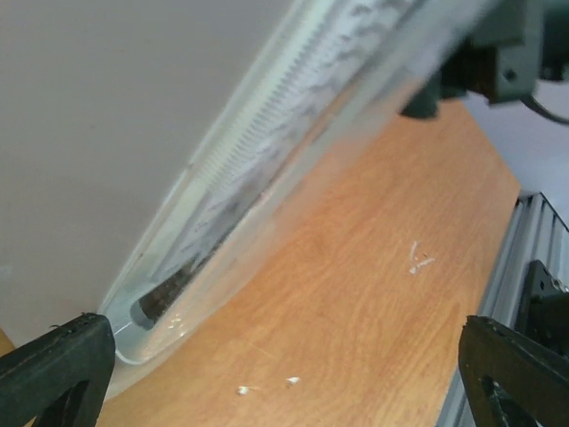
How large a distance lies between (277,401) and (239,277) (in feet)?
0.214

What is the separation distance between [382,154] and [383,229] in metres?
0.088

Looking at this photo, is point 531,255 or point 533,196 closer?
point 531,255

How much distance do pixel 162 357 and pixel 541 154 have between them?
25.67 inches

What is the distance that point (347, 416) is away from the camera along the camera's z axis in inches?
8.39

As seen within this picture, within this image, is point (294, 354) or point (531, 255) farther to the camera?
point (531, 255)

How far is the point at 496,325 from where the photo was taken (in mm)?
85

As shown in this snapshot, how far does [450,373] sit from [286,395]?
0.505 feet

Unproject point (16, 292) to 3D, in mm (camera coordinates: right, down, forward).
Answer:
(-91, 27, 128)

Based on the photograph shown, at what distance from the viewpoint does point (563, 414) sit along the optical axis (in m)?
0.061

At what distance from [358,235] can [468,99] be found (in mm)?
455

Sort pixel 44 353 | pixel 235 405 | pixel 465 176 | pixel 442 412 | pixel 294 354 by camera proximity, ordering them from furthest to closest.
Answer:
pixel 465 176 → pixel 442 412 → pixel 294 354 → pixel 235 405 → pixel 44 353

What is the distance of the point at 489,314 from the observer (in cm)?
35.8

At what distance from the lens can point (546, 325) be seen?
37.2 centimetres

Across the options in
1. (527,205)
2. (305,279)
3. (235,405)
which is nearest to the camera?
(235,405)

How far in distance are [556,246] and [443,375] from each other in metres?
0.404

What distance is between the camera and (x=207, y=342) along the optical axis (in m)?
0.183

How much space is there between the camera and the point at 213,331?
187mm

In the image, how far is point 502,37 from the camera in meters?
0.109

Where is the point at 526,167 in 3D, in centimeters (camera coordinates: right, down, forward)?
(39.9, -7.5, 61.5)

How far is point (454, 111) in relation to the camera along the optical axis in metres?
0.551

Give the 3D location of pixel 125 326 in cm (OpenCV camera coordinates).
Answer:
(-4.7, 3.4, 11.2)

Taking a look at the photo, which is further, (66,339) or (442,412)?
(442,412)
